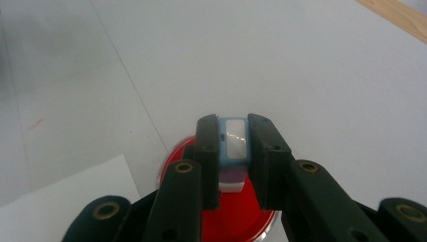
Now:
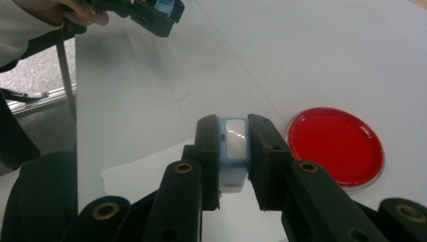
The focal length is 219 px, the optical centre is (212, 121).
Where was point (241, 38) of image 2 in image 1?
[129, 33]
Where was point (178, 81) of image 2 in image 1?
[31, 99]
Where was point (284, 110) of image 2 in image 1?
[170, 134]
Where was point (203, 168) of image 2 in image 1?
on the gripper
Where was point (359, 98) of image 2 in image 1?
[263, 109]
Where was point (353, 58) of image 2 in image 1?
[263, 57]
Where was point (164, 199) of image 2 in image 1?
on the gripper
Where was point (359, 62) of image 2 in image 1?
[268, 61]
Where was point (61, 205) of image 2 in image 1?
out of view
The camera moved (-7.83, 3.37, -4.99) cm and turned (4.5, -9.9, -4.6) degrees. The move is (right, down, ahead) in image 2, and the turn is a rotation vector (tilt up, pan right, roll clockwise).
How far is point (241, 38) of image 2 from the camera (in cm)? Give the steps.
Same point in image 1: (129, 33)
Lens distortion: small
Without the rotation = (129, 33) rotated by (-4.5, 9.9, 4.6) degrees = (178, 51)
Parallax in x = 178 − 241 = -63 px
Pixels from centre = 178 − 212 = -34 px
Depth = (focal length × move right − pixels from centre × move ahead) / parallax = (219 × (-7.83) − (-34) × (-4.99)) / (-63) = (-1714.77 − 169.66) / (-63) = -1884.43 / (-63) = 29.9 cm
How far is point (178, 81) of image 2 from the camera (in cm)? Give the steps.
Same point in image 1: (31, 99)
Lens distortion: small
Without the rotation = (31, 99) rotated by (-4.5, 9.9, 4.6) degrees = (89, 106)
Parallax in x = 89 − 178 = -89 px
Pixels from centre = 89 − 212 = -123 px
Depth = (focal length × move right − pixels from centre × move ahead) / parallax = (219 × (-7.83) − (-123) × (-4.99)) / (-89) = (-1714.77 − 613.77) / (-89) = -2328.54 / (-89) = 26.2 cm
